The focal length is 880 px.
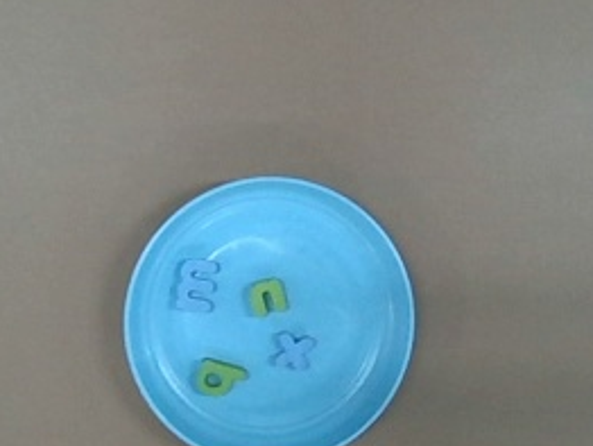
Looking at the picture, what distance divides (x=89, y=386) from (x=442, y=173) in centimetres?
29.4

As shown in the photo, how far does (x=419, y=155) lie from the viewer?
640 millimetres

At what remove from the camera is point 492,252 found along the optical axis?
0.65 m

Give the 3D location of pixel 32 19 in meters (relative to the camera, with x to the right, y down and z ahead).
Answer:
(-0.184, -0.142, 0.596)

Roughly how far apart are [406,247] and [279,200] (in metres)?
0.10

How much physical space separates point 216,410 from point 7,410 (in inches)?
5.71

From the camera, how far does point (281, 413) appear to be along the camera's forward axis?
626 mm

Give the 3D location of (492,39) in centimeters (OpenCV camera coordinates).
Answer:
(14.2, -13.5, 64.4)

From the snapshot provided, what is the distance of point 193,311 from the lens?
2.011 feet

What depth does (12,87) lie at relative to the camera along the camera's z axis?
59.7 centimetres

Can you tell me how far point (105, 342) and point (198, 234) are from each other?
10.1 centimetres

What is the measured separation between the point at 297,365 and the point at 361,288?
0.07m

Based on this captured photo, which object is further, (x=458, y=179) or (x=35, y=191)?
(x=458, y=179)

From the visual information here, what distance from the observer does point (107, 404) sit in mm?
617

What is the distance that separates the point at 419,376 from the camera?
648mm

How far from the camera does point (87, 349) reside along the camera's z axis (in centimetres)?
61.3

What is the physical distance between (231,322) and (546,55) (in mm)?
302

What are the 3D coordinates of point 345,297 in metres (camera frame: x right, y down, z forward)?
(0.034, 0.053, 0.629)

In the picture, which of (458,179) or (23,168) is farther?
(458,179)

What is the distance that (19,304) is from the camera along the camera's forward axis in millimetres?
605
